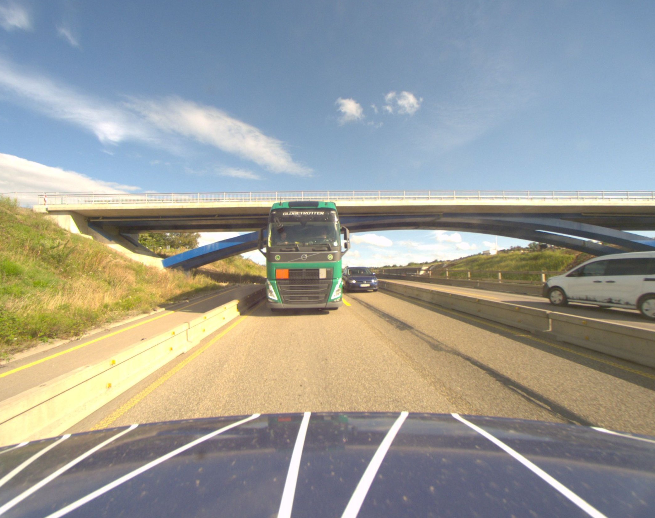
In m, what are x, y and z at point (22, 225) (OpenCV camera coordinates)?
(-15.58, -1.68, 13.63)

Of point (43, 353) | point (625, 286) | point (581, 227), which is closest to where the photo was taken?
point (43, 353)

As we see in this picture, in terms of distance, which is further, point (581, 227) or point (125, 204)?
point (581, 227)

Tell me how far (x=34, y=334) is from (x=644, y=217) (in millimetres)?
49251

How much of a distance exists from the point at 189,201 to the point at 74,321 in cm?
2196

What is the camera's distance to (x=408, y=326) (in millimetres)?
7626

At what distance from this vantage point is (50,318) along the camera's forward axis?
6.20 meters

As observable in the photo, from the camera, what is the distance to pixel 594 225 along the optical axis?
37.9 m

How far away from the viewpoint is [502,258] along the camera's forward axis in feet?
244

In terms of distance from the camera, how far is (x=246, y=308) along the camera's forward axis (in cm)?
1026

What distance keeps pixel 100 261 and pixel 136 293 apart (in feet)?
12.4

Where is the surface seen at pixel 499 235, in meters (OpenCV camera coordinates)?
(22.26, -3.06, 39.50)

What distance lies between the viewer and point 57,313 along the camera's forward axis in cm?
739

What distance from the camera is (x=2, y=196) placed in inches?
580

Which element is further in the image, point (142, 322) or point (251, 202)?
point (251, 202)

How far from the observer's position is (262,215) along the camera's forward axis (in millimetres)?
29634

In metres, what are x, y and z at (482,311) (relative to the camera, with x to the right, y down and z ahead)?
(4.11, 1.41, 7.95)

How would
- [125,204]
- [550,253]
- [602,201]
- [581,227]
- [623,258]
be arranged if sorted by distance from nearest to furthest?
[125,204]
[602,201]
[581,227]
[623,258]
[550,253]

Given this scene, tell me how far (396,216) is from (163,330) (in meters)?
26.8

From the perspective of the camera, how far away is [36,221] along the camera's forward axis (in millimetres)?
14516

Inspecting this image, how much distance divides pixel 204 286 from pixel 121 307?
8775mm

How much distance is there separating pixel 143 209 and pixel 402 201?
24.6 metres

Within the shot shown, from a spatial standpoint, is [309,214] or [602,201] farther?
[602,201]
